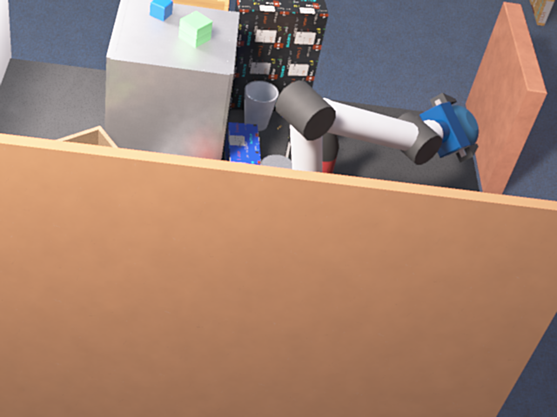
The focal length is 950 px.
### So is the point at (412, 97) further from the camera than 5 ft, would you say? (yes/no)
yes

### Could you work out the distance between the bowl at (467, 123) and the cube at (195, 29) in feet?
2.0 ft

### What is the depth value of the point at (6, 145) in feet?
4.6 ft

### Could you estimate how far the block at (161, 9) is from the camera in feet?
6.1 ft

